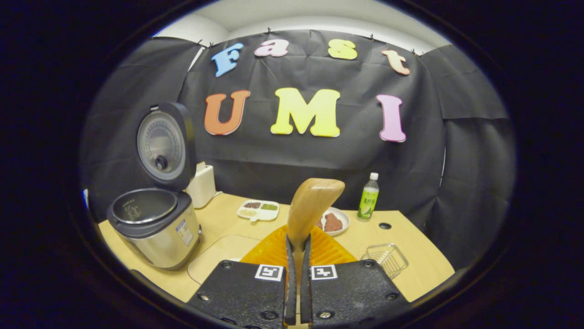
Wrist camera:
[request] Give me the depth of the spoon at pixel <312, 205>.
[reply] 8.8cm
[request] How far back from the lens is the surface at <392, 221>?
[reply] 45.6cm
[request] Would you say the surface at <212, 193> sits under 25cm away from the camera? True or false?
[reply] False
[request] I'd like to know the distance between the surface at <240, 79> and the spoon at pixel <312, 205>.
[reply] 91.0cm
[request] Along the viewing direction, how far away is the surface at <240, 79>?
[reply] 68.0cm
